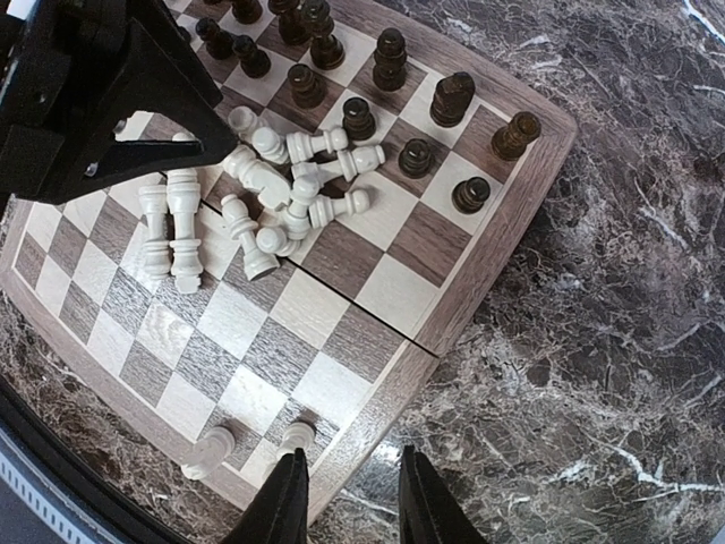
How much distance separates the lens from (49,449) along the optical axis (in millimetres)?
238

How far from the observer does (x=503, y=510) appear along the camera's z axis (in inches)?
8.12

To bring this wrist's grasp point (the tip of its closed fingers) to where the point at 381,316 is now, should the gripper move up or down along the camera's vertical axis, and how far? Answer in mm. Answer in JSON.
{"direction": "up", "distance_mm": 31}

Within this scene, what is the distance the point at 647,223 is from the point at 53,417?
1.482 feet

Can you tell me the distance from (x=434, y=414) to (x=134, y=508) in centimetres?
24.1

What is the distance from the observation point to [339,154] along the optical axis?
169 millimetres

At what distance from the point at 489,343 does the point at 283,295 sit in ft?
0.376

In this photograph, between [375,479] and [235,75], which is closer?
[235,75]

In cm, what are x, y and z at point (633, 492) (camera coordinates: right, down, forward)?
(20.3, 15.8, 19.7)

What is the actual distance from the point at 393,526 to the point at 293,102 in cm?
25.8

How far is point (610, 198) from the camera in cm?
19.4

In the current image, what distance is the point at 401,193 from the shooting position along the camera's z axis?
18.0 cm

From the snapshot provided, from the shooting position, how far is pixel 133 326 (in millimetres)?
197

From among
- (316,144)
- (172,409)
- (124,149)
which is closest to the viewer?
(124,149)

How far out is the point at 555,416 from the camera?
0.201 m

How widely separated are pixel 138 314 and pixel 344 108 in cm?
15.5

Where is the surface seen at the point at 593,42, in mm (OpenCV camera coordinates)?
(158, -150, 189)

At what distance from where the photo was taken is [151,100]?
0.097 metres

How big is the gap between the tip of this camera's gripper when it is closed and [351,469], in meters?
0.107

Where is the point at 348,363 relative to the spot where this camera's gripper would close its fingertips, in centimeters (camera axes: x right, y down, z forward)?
(-0.2, -0.8, 9.1)

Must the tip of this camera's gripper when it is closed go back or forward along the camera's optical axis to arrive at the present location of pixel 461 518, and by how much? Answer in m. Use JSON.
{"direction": "back", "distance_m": 0.031}

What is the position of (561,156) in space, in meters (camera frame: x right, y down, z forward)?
(0.106, -0.059, 0.172)

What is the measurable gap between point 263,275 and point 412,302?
71mm

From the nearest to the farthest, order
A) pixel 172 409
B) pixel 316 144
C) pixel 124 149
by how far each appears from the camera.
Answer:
pixel 124 149 → pixel 316 144 → pixel 172 409

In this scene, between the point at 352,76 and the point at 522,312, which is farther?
the point at 522,312

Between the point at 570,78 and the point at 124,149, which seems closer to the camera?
the point at 124,149

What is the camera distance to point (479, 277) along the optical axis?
0.583 feet
